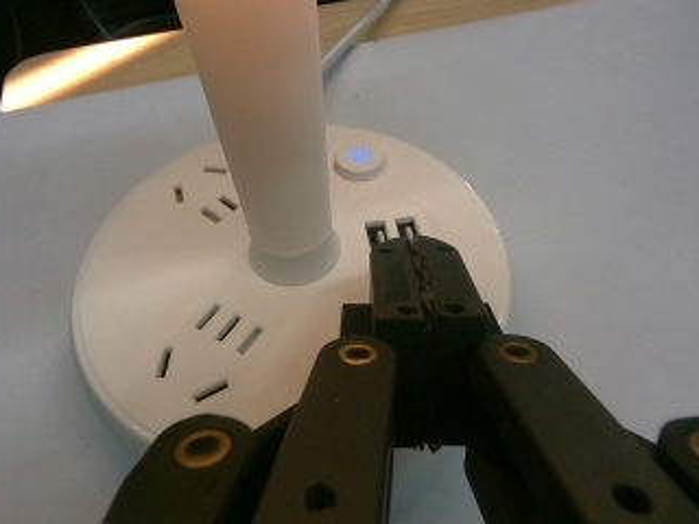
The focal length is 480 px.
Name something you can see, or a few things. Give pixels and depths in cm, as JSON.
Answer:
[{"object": "button", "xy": [359, 160], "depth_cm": 14.9}, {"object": "white lamp stem", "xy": [265, 121], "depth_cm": 8.6}]

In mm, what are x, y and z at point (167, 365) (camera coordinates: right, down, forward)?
(-42, 24, 111)

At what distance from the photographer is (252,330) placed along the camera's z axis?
115 millimetres

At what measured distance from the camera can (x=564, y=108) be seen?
8.56 inches

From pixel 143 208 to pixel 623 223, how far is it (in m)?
0.166

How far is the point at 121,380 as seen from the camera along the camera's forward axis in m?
0.109

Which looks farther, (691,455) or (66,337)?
(66,337)

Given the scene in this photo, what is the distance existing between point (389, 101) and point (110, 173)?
12.7cm

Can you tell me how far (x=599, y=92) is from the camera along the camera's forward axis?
22.4 cm

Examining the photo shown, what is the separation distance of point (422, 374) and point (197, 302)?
6.6cm

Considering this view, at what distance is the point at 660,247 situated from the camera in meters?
0.165

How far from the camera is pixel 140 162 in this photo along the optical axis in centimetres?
20.3

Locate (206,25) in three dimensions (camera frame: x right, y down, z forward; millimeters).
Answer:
(-22, -36, 73)

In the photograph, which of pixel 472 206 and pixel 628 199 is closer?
pixel 472 206

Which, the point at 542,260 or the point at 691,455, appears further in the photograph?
the point at 542,260

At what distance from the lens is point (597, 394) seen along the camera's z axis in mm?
133

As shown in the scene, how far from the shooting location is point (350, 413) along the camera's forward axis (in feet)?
0.197

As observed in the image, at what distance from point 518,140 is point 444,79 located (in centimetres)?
5.6
